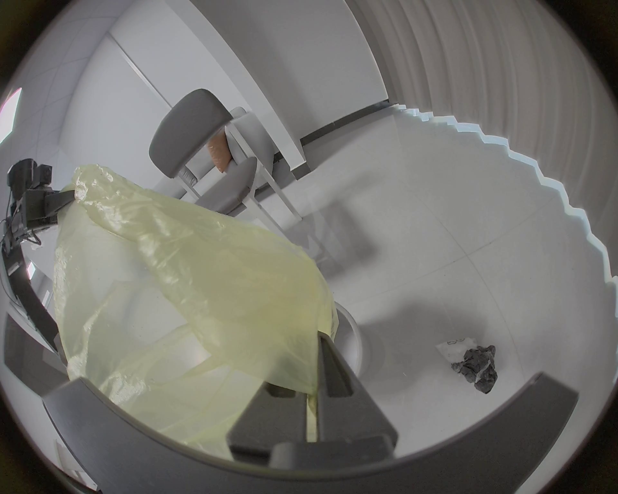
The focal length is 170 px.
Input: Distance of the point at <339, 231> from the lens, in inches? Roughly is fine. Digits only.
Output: 30
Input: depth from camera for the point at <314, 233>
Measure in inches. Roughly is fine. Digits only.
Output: 32
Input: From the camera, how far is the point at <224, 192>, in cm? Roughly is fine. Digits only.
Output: 44
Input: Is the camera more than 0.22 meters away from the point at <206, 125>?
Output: yes
